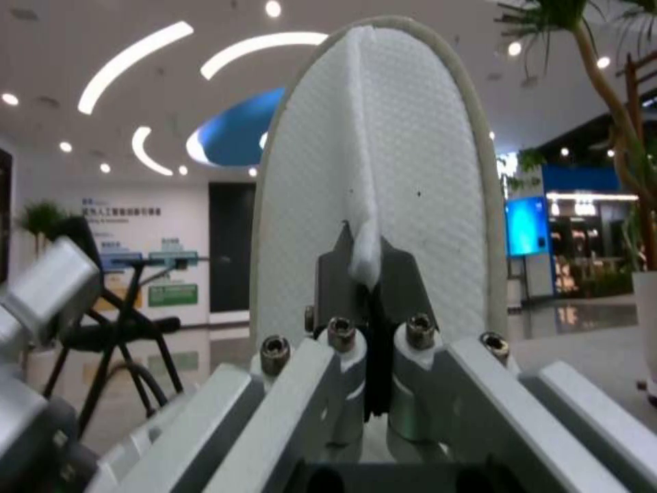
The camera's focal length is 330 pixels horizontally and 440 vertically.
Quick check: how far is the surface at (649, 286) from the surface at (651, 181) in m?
0.36 m
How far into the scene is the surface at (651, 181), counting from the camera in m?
1.44 m
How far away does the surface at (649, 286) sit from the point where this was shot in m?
1.35 m
